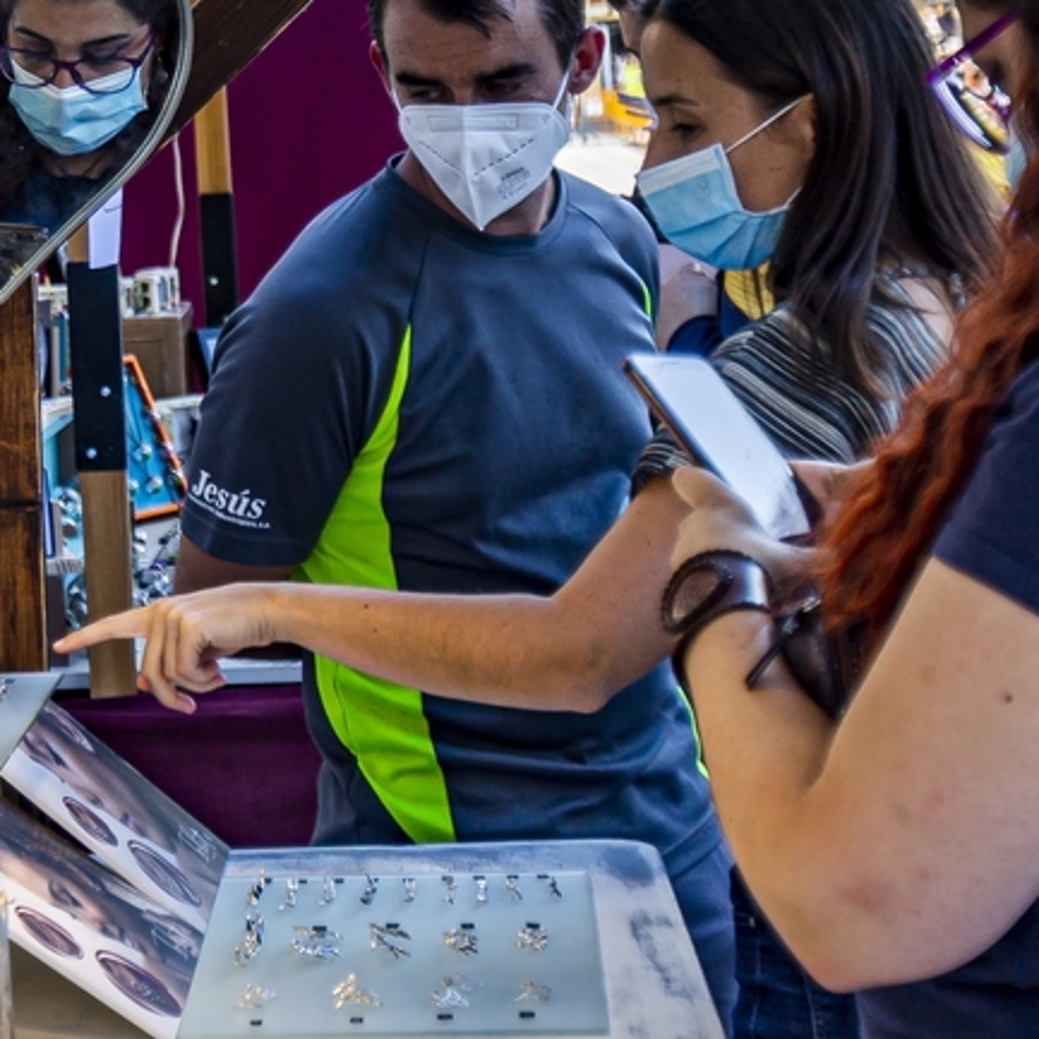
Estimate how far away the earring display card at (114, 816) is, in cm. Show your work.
Edge pixels: (22, 737), (214, 896)
Real size ≈ 27.1 cm
Size in the image = √((214 - 22)² + (896 - 737)²) = 249 px
Focal length ≈ 2090 px
Depth = focal length × real size / size in the image = 2090 × 27.1 / 249 = 227.5 cm
